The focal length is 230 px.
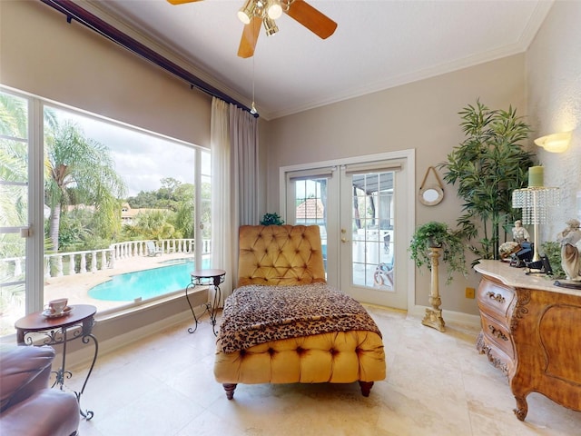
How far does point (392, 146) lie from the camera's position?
2785mm

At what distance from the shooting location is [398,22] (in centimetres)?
195

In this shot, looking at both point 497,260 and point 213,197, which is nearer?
point 497,260

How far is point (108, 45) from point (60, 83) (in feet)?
1.73

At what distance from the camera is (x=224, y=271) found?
2.57 metres

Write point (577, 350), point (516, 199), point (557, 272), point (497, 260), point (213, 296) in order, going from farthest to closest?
1. point (213, 296)
2. point (497, 260)
3. point (516, 199)
4. point (557, 272)
5. point (577, 350)

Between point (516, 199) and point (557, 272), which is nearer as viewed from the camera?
point (557, 272)

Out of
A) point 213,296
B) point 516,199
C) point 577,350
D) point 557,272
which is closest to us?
point 577,350

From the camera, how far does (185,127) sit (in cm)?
253

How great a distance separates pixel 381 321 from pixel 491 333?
3.43ft

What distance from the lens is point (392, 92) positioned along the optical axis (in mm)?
2781

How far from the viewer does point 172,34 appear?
2.08 meters

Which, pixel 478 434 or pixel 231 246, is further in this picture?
pixel 231 246

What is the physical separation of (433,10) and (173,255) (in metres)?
3.27

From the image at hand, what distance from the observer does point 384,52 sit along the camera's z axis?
2.31m

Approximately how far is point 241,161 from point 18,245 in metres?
2.13

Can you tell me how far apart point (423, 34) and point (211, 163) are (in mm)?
2455

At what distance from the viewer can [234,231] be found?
2910 millimetres

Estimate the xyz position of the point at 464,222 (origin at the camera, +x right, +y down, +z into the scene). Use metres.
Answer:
(1.76, 0.04, 2.36)

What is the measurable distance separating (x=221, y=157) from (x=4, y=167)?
1.68 meters

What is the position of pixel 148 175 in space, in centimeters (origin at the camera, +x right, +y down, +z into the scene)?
(-146, -43, 239)

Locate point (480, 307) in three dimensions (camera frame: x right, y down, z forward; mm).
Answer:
(1417, 666, 1731)

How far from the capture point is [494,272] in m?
1.52
